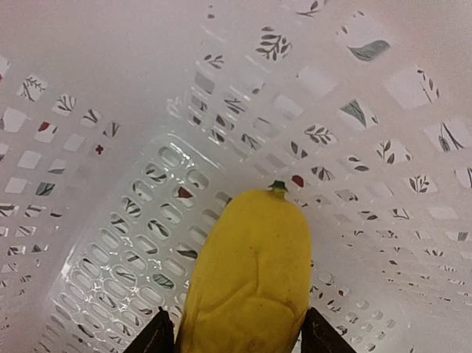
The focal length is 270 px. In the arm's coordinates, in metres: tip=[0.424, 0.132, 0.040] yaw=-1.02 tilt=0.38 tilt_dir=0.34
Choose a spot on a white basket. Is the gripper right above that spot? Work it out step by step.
White basket: pixel (123, 258)
Where the gripper would land: (236, 321)
Offset right in the picture ≈ -0.050 m
Offset up in the picture ≈ 0.018 m
Picture right, in the arm's axes = (cos(yaw), sin(yaw)) = (cos(-1.02), sin(-1.02)) = (0.523, -0.852)
Picture up, in the arm's axes = (-sin(yaw), cos(yaw)) = (0.852, 0.523)
Move = offset right * picture right + offset up * picture up = -0.050 * (0.523, -0.852) + 0.018 * (0.852, 0.523) = (-0.011, 0.052) m
New position = tip + move = (0.424, 0.132) + (-0.011, 0.052) = (0.413, 0.184) m
Length of the move = sqrt((-0.011)^2 + 0.052^2) = 0.053 m
Lined up (within 0.02 m)? 0.053 >= 0.02, so no
